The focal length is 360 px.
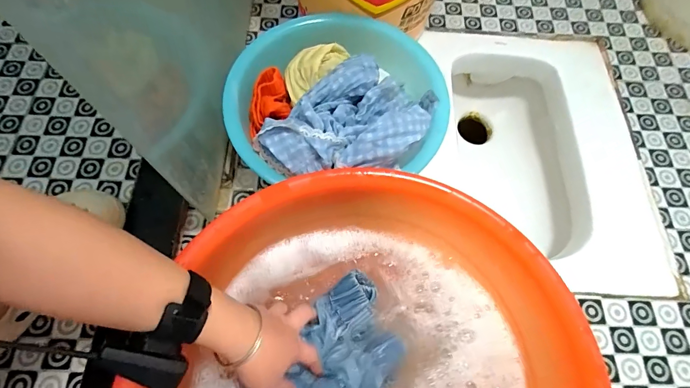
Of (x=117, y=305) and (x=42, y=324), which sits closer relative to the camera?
(x=117, y=305)

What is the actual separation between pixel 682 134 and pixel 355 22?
619mm

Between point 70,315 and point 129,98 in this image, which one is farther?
point 129,98

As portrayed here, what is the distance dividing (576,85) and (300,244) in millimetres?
626

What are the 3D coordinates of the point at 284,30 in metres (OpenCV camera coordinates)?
(-0.096, -0.259, 0.569)

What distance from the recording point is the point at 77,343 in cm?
45.5

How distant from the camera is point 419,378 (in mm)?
447

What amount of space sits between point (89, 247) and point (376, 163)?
292mm

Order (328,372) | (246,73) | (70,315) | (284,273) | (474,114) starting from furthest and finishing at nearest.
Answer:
(474,114), (246,73), (284,273), (328,372), (70,315)

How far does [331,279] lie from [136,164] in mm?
354

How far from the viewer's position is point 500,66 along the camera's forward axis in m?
0.75

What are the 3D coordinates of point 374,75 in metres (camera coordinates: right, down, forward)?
(0.039, -0.155, 0.472)

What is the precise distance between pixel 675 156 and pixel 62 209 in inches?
33.95

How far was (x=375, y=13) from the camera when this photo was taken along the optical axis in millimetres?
594

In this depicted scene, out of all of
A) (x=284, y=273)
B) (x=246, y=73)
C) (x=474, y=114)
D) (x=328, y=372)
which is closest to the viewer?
(x=328, y=372)

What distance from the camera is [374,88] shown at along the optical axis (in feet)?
1.56

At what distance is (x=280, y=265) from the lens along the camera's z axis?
47.8 cm

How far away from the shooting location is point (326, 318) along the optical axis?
0.45m

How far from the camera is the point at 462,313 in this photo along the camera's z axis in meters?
0.46

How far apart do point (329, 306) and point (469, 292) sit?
7.31 inches

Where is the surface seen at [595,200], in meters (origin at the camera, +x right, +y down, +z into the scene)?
(0.419, 0.010, 0.599)

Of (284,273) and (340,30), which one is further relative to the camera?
(340,30)

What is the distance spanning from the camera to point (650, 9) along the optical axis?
2.525 feet
